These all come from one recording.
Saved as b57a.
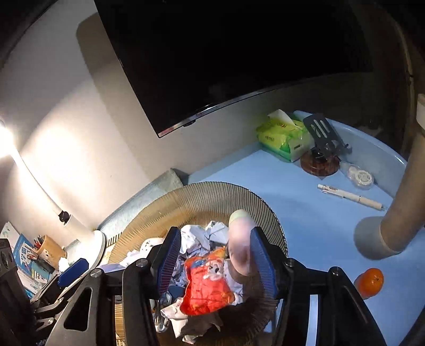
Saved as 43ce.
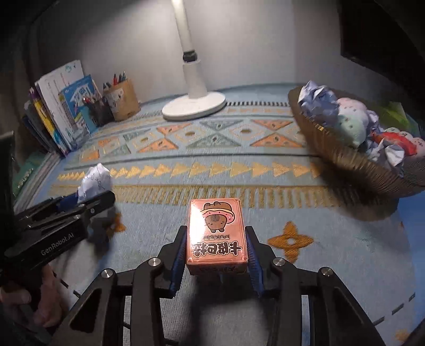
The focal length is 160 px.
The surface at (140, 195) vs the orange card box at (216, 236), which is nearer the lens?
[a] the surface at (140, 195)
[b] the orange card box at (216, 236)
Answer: [b] the orange card box at (216, 236)
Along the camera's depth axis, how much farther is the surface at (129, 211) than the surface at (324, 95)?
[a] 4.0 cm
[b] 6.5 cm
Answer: [b] 6.5 cm
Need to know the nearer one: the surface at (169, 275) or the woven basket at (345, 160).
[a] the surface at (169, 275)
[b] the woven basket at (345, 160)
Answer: [a] the surface at (169, 275)
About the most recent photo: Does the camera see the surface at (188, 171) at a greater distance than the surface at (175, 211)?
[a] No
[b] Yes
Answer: [b] Yes
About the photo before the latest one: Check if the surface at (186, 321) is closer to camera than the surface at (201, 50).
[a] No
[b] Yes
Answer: [b] Yes
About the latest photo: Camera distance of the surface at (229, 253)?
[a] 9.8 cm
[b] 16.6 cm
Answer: [a] 9.8 cm
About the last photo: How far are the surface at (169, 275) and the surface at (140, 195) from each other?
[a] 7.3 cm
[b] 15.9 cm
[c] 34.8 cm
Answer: [b] 15.9 cm
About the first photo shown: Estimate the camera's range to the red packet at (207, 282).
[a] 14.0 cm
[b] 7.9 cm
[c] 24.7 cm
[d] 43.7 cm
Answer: [a] 14.0 cm
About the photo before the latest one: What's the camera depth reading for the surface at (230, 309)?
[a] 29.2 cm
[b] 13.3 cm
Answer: [b] 13.3 cm
